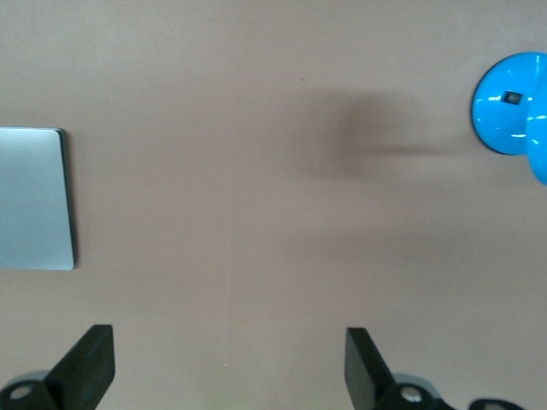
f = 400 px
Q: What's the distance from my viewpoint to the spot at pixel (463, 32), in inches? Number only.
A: 20.8
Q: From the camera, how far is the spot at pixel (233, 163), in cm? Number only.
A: 55.9
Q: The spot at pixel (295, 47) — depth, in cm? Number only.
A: 52.0
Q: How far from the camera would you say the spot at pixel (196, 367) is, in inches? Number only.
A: 25.7
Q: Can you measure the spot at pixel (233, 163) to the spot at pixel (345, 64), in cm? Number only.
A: 20.3
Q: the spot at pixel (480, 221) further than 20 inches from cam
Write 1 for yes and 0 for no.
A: 1
